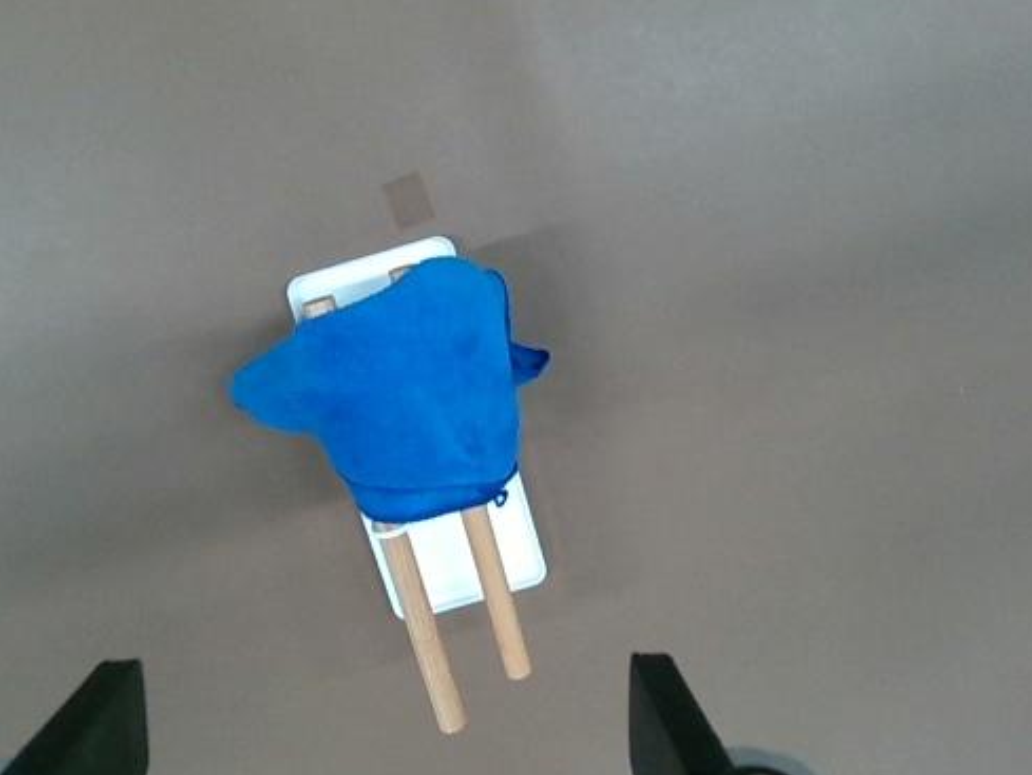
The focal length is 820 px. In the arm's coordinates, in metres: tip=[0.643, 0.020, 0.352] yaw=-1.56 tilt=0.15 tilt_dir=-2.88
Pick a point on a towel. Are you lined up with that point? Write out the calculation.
Towel: at (402, 379)
Where the gripper would land: (402, 387)
Error right in the image ≈ 0.000 m
Error up in the image ≈ 0.004 m
Image right, in the arm's axes = (cos(yaw), sin(yaw)) = (cos(-1.56), sin(-1.56)) = (0.011, -1.000)
Image up, in the arm's axes = (-sin(yaw), cos(yaw)) = (1.000, 0.011)
Move = error right · image right + error up · image up = 0.000 · (0.011, -1.000) + 0.004 · (1.000, 0.011) = (0.004, 0.000) m
Goal = tip + move = (0.643, 0.020) + (0.004, 0.000) = (0.647, 0.020) m
Distance to move = √(0.004² + 0.000²) = 0.004 m
Lined up (within 0.02 m)? 0.004 < 0.02, so yes
